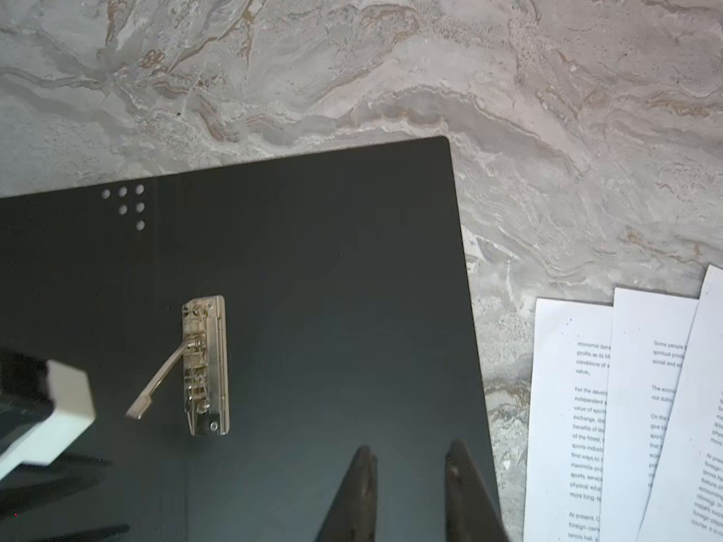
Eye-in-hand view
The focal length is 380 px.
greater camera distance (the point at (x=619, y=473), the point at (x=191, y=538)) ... point at (x=191, y=538)
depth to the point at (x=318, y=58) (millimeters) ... 339
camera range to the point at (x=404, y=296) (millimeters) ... 304
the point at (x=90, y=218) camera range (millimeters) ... 355
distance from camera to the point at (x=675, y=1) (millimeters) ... 292
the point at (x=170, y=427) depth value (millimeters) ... 323
